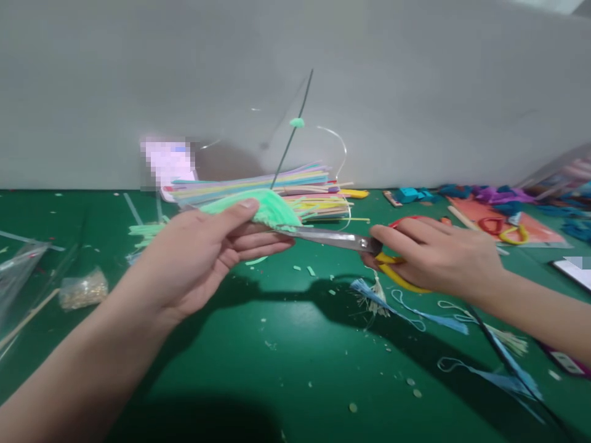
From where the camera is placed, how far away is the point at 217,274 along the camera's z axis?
15.8 cm

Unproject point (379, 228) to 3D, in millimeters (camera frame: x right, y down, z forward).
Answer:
(80, 9, 188)

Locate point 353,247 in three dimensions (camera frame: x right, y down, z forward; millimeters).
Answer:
(55, 33, 187)

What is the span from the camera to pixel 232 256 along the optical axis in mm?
169

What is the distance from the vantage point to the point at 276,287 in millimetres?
303

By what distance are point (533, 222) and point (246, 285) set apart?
2.482 feet

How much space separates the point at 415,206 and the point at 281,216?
0.492 metres

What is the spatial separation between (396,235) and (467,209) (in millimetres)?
532

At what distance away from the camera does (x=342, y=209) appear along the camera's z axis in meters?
0.410

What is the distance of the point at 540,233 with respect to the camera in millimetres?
507

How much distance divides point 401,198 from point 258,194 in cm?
48.4

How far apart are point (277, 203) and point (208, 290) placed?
0.107m

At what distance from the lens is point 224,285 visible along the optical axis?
29.3 centimetres

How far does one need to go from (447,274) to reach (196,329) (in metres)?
0.290

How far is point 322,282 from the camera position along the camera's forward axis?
1.048 feet

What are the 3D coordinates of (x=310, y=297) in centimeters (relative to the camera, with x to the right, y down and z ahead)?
(2.2, 15.4, 29.7)

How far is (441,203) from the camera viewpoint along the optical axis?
56.0 cm

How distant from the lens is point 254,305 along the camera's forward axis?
27.8 centimetres

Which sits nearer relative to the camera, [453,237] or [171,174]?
[453,237]
